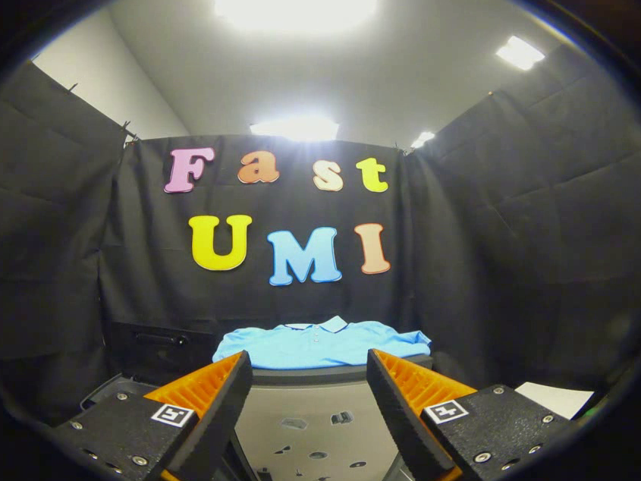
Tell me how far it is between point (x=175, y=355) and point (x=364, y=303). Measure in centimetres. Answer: Around 90.6 centimetres.
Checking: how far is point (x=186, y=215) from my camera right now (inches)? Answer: Around 44.9 inches.
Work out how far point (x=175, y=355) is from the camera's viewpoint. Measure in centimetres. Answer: Around 51.6 centimetres.
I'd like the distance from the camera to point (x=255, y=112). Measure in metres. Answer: Around 2.640 metres.
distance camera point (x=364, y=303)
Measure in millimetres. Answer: Around 1187 millimetres.
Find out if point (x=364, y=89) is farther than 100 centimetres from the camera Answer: Yes.
